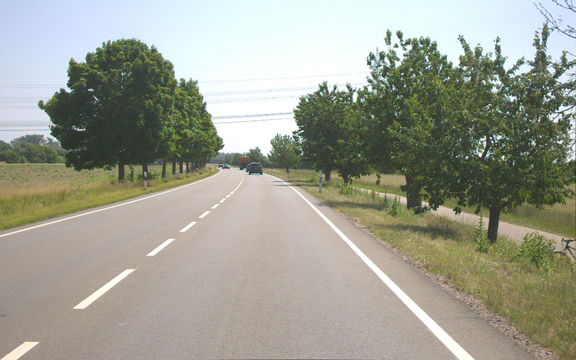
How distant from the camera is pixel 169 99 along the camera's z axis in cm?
6643

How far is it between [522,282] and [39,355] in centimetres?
772

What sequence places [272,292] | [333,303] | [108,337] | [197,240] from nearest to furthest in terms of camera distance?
[108,337] → [333,303] → [272,292] → [197,240]

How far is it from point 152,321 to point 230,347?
65.2 inches

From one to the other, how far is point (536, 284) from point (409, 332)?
4.77m

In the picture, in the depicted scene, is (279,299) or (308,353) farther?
(279,299)

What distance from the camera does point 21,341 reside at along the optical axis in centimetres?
871

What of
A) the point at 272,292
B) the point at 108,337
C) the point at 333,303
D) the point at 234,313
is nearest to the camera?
the point at 108,337

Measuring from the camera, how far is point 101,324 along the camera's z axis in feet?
31.6

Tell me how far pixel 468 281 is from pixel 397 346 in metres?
4.93

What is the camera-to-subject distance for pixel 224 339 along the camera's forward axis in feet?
29.6

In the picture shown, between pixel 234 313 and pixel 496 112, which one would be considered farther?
pixel 496 112

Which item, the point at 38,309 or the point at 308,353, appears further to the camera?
the point at 38,309

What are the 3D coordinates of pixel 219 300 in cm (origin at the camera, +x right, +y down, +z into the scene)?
(-74, 136, 1135)

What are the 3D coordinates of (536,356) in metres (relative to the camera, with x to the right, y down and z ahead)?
(2.02, 1.45, 8.29)

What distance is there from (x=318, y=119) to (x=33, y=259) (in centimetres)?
5939

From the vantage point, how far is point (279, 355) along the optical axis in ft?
26.9

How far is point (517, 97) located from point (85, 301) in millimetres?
18133

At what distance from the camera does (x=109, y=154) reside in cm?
6574

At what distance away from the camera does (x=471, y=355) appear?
8247mm

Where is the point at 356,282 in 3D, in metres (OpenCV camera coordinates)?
(0.91, 1.37, 13.27)

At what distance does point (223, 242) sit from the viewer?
63.1 ft

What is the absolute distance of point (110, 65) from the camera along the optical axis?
221 feet
